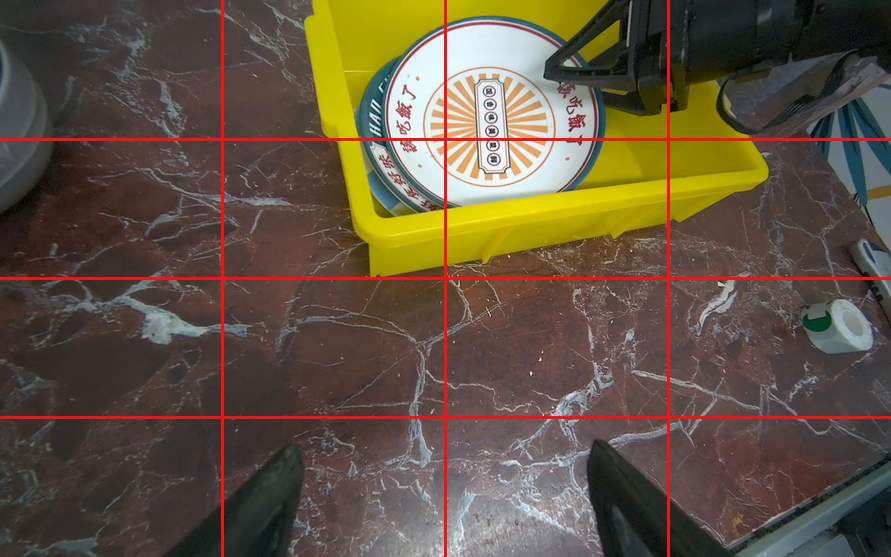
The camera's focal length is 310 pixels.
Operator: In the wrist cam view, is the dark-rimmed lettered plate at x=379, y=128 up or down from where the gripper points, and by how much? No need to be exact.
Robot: 7 cm up.
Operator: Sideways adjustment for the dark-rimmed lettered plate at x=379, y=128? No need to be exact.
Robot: 5 cm to the left.
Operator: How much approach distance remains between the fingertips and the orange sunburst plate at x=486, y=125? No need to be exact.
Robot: About 25 cm.
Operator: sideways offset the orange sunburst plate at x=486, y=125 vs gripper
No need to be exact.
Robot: 4 cm to the right.
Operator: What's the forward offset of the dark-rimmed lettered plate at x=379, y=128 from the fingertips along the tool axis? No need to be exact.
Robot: About 24 cm.
